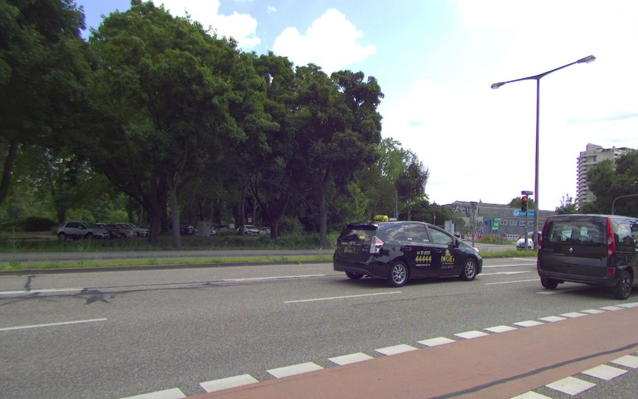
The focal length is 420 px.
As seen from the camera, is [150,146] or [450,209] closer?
[150,146]

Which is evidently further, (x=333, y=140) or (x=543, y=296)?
(x=333, y=140)

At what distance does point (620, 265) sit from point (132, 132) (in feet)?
61.4

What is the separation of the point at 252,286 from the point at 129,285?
260cm

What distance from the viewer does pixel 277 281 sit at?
9891mm

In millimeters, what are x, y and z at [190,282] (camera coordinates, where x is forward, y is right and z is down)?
(9352, -2941, 1802)

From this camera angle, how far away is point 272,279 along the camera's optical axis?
10021 mm

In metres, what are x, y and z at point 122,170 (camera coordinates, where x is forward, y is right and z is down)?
(31.67, -15.03, -2.12)

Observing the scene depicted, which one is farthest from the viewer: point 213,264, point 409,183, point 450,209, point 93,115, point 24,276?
point 450,209

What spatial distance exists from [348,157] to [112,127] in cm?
1390

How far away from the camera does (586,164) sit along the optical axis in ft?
183

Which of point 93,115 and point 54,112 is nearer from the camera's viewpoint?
point 54,112

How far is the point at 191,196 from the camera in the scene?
218 ft

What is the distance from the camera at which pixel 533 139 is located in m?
24.3

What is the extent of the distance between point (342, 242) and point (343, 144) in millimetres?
19816

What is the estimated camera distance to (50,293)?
7.74 meters

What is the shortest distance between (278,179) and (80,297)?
21.4 meters

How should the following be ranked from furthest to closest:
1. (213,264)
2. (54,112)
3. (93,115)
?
(93,115) → (54,112) → (213,264)

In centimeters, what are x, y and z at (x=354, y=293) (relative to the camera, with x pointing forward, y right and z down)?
(843, 72, 184)

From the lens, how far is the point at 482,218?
6267cm

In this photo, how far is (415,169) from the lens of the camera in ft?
111

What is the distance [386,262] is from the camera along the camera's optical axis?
987 cm

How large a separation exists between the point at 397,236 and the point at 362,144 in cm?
1609
